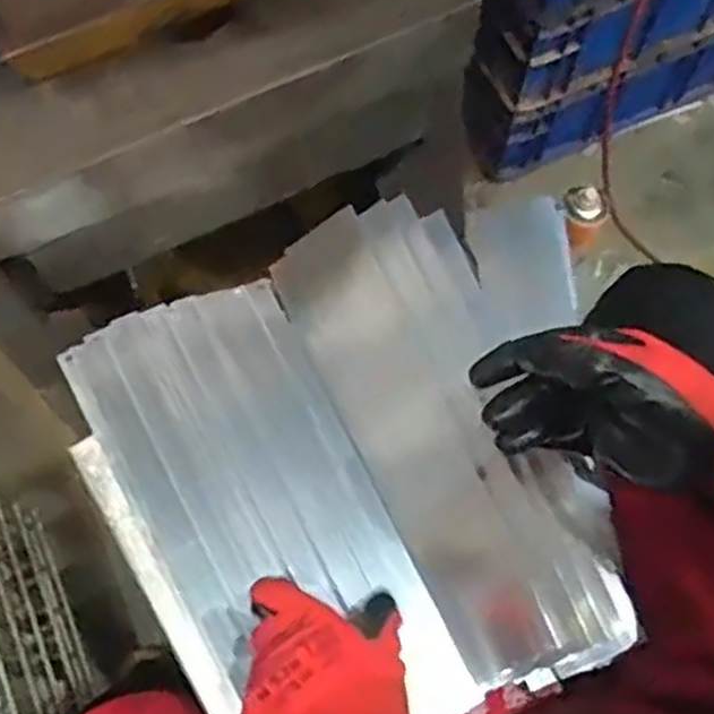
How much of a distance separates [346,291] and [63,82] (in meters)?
0.224

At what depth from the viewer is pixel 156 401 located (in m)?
0.607

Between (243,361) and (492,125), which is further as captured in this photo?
(492,125)

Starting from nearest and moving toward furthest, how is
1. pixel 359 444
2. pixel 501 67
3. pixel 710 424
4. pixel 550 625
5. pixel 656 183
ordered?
pixel 710 424
pixel 550 625
pixel 359 444
pixel 501 67
pixel 656 183

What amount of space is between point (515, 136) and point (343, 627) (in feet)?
2.905

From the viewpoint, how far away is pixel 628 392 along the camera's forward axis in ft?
1.465

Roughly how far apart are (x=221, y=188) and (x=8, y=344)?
0.750ft

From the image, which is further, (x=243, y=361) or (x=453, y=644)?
(x=243, y=361)

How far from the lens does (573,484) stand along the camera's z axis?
0.586 meters

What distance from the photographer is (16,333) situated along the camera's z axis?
722 mm

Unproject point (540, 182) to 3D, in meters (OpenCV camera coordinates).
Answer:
(0.287, -0.272, 1.369)

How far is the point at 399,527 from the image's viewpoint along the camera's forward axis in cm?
58.4

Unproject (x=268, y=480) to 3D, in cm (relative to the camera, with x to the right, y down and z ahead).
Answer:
(-5.9, 8.3, 59.1)

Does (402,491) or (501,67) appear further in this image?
(501,67)

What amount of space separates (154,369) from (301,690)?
260 mm

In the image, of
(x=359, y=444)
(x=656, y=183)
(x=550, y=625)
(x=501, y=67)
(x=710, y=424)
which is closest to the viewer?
(x=710, y=424)

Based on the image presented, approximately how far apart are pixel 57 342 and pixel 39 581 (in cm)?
32.0

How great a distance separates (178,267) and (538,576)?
0.705 meters

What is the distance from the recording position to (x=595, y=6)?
39.16 inches

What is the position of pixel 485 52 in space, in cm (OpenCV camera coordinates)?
(16.7, -39.3, 113.5)

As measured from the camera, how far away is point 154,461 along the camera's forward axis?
0.595 m

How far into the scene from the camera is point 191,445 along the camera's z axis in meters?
0.598

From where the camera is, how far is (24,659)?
0.823 m
